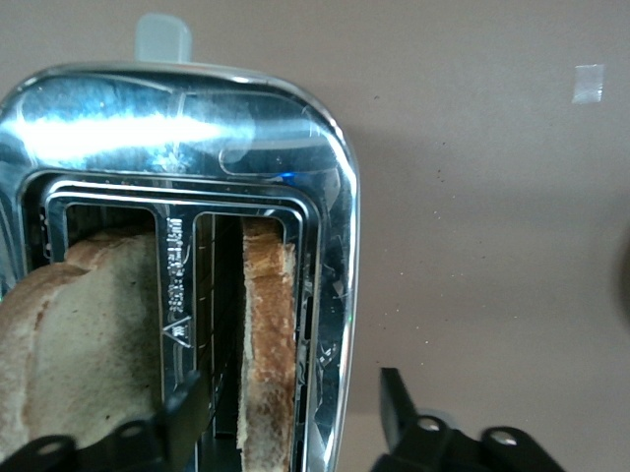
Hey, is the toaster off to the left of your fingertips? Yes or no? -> Yes.
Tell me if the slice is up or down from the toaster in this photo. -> down
